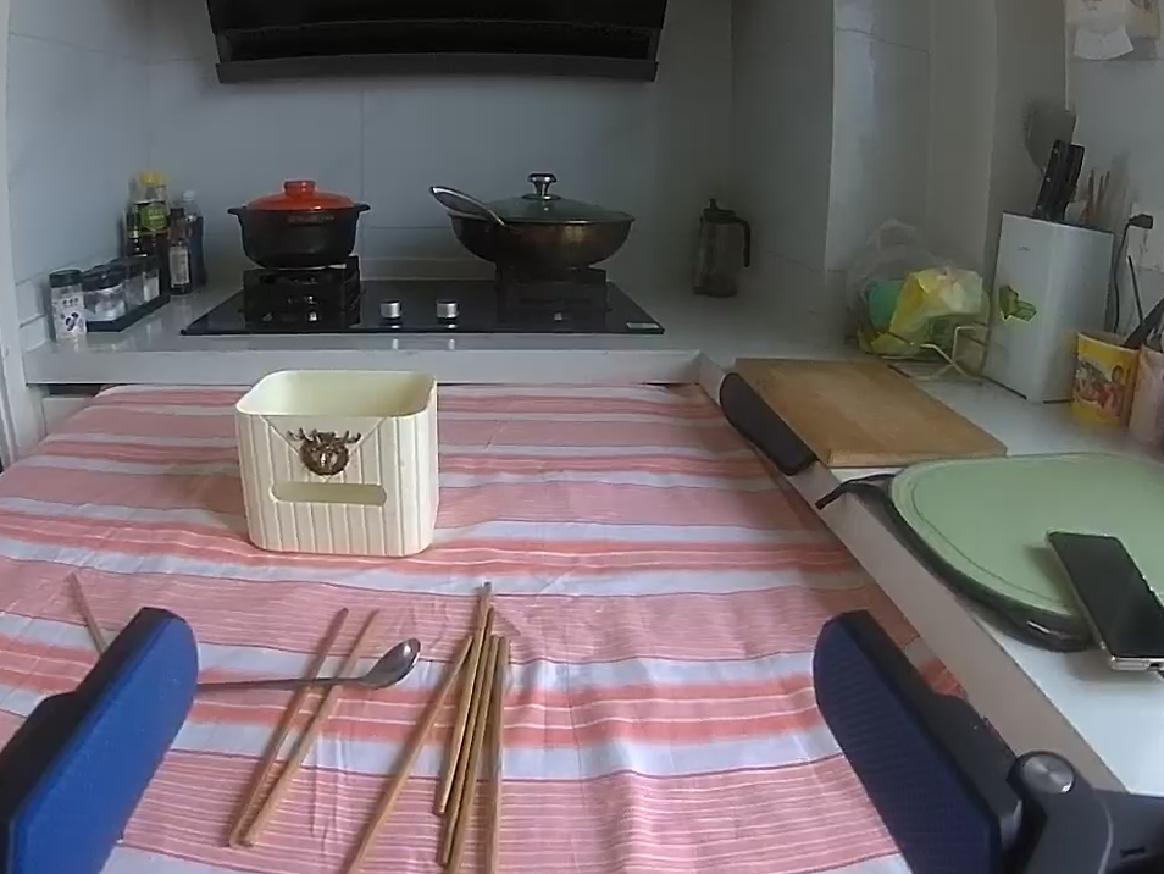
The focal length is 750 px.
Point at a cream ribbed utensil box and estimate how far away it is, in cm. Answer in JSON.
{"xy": [339, 476], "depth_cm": 59.1}
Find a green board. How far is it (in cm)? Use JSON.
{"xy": [1063, 523], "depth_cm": 49.1}
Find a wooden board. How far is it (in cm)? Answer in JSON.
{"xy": [862, 410], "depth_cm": 74.1}
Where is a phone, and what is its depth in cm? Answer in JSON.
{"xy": [1115, 598], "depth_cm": 36.7}
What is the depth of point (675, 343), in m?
1.081
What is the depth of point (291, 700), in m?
0.432
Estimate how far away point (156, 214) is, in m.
1.368
